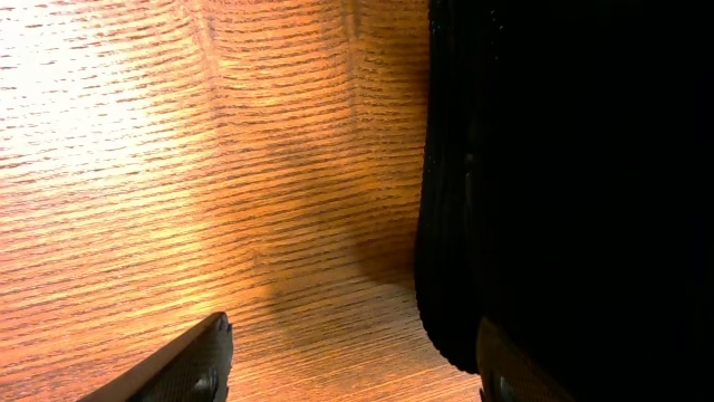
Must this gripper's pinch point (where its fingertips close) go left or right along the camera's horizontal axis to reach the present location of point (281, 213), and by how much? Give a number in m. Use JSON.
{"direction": "left", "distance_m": 0.022}

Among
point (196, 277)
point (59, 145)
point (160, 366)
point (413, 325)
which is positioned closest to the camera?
point (160, 366)

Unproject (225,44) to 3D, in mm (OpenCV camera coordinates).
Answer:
(-32, -38, 88)

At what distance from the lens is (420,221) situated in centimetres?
12.1

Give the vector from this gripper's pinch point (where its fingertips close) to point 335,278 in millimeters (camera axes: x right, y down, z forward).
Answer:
(-7, -8, 26)

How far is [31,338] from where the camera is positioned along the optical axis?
104 millimetres

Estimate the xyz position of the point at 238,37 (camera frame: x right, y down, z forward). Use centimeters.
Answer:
(-2.9, -4.0, 8.8)

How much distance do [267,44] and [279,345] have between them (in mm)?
97

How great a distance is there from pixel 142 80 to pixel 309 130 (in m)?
0.04

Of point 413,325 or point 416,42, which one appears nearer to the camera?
point 416,42

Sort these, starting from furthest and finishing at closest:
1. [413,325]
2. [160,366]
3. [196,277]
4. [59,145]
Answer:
1. [413,325]
2. [196,277]
3. [59,145]
4. [160,366]

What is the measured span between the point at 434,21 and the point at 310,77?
0.120ft

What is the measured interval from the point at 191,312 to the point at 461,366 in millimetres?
107

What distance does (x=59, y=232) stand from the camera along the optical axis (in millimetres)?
95

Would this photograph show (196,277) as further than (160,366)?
Yes

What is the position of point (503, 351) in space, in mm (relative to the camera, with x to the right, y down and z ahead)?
(32, 32, 78)

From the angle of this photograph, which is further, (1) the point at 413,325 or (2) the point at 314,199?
(1) the point at 413,325

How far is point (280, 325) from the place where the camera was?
0.12 meters

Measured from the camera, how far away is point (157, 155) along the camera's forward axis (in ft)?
0.31

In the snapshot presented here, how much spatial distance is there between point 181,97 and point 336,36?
0.04 metres

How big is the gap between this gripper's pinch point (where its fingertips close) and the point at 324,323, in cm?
3.5

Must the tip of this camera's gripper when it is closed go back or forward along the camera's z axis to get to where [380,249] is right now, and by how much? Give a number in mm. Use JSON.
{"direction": "forward", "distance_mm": 26}

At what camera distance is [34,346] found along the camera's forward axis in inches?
4.15

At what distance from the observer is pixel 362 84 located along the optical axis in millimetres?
99

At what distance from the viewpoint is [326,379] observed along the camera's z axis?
0.454ft

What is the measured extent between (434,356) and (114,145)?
13.5 centimetres

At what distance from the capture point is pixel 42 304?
102mm
